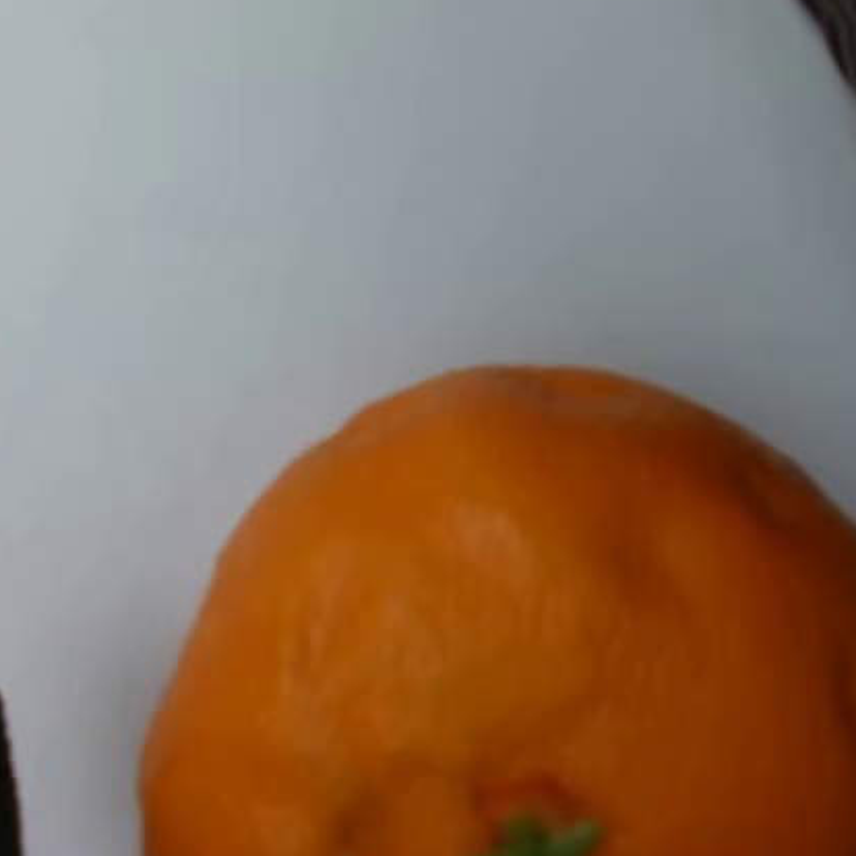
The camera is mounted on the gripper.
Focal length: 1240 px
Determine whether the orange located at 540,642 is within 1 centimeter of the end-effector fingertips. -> no
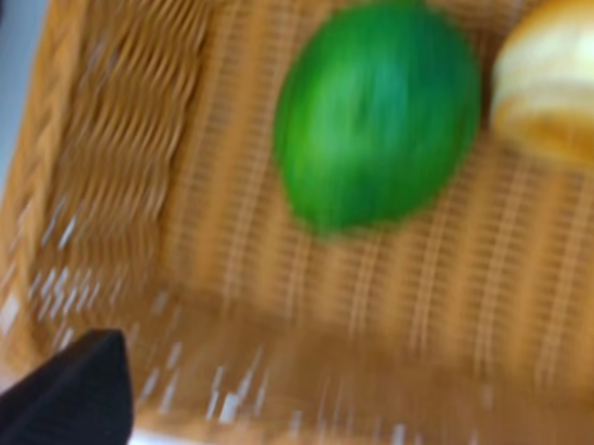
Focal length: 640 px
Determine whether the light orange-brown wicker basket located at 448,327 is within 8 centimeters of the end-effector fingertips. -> no
